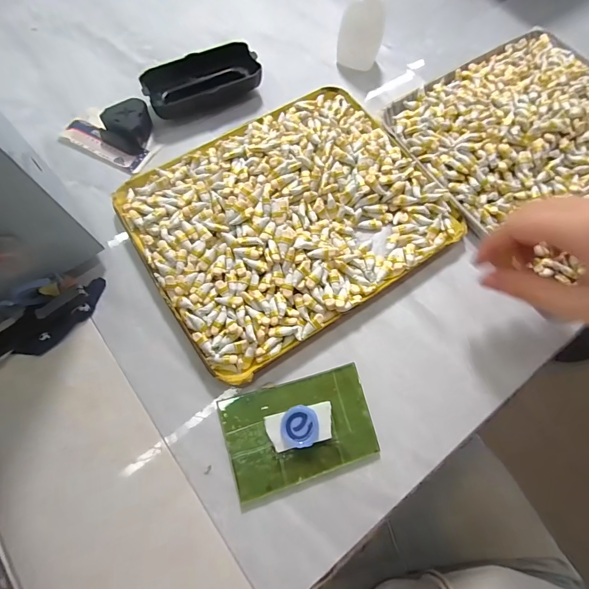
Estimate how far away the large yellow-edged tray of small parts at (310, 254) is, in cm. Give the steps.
Edge pixels: (164, 301), (401, 144)
Real span ≈ 24.0 cm
Span in the image = √((401 - 164)² + (301 - 144)²) = 284 px
Focal length ≈ 350 px
Depth = focal length · real span / span in the image = 350 · 24.0 / 284 = 29.6 cm
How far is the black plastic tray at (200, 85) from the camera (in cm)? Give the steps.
Edge pixels: (143, 94), (256, 56)
Real span ≈ 11.9 cm
Span in the image = √((256 - 143)² + (94 - 56)²) = 119 px
Depth = focal length · real span / span in the image = 350 · 11.9 / 119 = 35.0 cm
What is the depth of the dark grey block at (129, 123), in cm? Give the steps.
Edge pixels: (131, 98), (131, 155)
Real span ≈ 5.3 cm
Span in the image = 155 - 98 = 57 px
Depth = focal length · real span / span in the image = 350 · 5.3 / 57 = 32.5 cm
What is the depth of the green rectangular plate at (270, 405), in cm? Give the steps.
Edge pixels: (228, 455), (370, 413)
Real span ≈ 10.4 cm
Span in the image = √((370 - 228)² + (455 - 413)²) = 148 px
Depth = focal length · real span / span in the image = 350 · 10.4 / 148 = 24.6 cm
